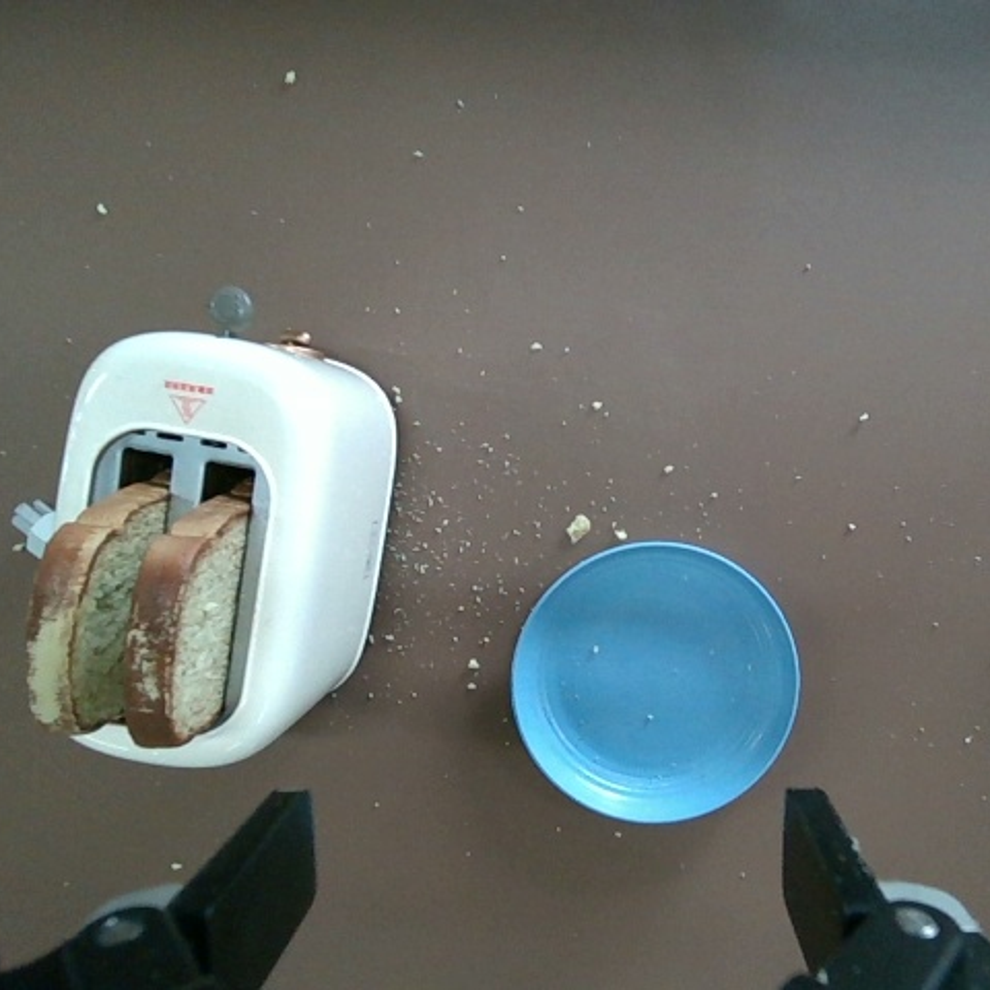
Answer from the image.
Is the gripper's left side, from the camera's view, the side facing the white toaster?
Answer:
yes
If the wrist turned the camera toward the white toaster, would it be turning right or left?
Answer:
left
